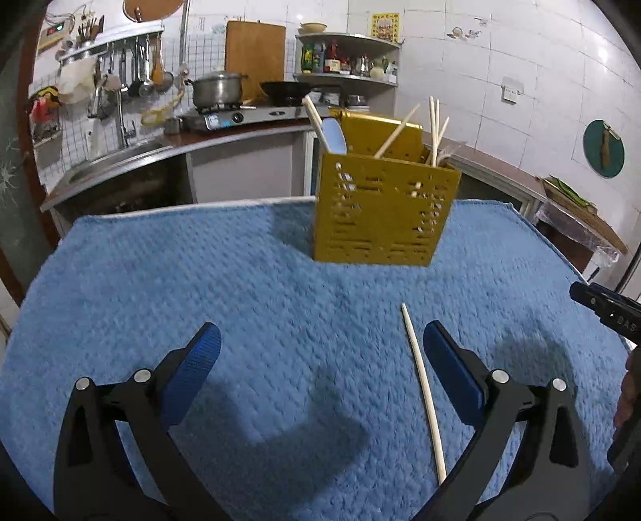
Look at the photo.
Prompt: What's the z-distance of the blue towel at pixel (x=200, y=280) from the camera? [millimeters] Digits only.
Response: 246

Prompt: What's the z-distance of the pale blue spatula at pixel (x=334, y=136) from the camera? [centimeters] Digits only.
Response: 25.3

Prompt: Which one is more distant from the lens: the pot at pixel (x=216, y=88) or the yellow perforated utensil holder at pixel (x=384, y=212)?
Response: pot

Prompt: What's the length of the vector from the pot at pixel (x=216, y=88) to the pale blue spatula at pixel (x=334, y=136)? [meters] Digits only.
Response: 0.962

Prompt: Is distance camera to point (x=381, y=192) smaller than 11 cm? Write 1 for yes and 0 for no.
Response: 0

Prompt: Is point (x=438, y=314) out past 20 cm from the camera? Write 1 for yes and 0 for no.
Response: 1

